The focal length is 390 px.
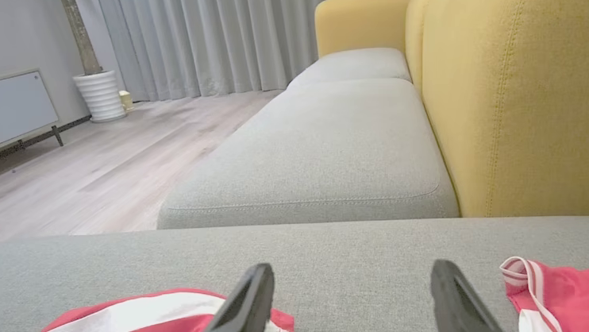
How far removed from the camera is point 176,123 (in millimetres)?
3165

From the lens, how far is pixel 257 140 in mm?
943

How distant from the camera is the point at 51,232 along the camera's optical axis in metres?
1.581

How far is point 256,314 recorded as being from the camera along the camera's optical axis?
0.087 meters

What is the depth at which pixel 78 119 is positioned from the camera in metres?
3.587

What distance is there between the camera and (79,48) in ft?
11.549

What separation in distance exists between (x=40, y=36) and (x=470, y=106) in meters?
3.601

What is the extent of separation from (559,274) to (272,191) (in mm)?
500

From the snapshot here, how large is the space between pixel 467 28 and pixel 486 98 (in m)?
0.189

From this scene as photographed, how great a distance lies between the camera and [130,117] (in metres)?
3.662

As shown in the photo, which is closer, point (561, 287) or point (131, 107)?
point (561, 287)

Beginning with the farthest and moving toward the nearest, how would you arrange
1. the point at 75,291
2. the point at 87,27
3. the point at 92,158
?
the point at 87,27 → the point at 92,158 → the point at 75,291

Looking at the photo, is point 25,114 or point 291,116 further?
point 25,114

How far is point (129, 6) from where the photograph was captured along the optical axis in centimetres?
408.5

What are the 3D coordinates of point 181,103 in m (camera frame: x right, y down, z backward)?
(-1.037, -0.556, -3.985)

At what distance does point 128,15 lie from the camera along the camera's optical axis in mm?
4113

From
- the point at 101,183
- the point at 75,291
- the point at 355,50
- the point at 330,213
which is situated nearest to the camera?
the point at 75,291

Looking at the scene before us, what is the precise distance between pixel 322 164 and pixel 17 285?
1.619 feet

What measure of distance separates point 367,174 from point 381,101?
21.44 inches

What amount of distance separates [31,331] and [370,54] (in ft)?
7.696

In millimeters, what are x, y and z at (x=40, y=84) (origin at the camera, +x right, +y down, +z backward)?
(-1612, -499, -2825)

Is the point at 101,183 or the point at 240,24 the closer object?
the point at 101,183

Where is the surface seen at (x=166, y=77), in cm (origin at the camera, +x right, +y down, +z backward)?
(-123.6, -83.7, -424.9)
